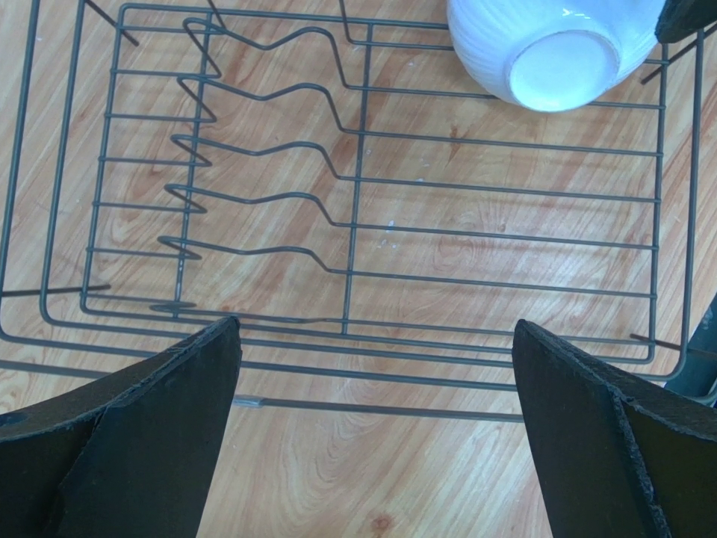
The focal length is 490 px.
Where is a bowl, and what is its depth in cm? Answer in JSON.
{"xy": [549, 51], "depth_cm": 23.3}
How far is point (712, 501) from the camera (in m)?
0.06
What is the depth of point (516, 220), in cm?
33.0
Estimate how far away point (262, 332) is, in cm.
33.1
